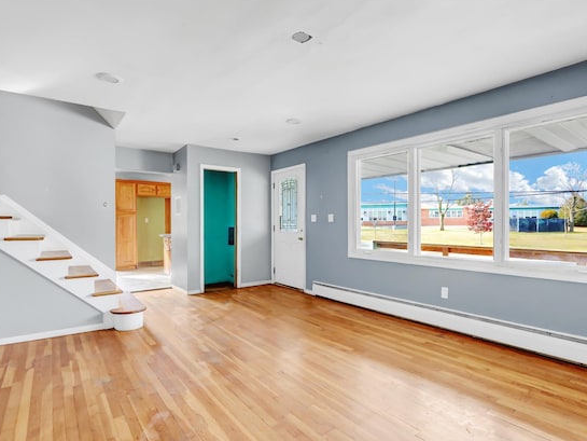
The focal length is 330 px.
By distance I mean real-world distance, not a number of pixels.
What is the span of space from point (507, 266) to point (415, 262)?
1.02 meters

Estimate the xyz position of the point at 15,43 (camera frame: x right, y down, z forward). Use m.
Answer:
(-1.98, -1.26, 2.51)

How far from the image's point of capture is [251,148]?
5.86 m

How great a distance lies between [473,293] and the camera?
332cm

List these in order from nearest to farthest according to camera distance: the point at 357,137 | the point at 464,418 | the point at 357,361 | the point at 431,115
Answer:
the point at 464,418
the point at 357,361
the point at 431,115
the point at 357,137

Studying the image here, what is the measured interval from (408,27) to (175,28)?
156cm

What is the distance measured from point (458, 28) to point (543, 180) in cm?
168

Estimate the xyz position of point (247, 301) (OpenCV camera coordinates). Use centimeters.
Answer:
(-69, 122, 506)

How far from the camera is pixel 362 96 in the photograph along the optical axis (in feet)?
11.2

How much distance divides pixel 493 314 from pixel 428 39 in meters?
2.55

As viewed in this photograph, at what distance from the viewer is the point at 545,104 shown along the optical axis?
2818 mm

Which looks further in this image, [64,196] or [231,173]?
[231,173]

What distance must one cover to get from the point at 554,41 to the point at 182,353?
12.8 feet

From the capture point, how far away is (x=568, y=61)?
2.60 meters

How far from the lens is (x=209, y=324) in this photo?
3965mm

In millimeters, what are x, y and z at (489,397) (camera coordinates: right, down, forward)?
(1332, 1199, 2188)

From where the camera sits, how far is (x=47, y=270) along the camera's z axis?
3578 millimetres

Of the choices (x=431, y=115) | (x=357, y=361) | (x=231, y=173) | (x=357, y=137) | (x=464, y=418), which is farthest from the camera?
(x=231, y=173)

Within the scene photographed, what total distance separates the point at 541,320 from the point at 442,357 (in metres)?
0.94

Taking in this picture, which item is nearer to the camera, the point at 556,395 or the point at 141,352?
the point at 556,395

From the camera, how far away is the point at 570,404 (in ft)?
6.75

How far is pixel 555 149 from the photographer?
2887mm

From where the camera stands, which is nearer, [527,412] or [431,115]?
[527,412]
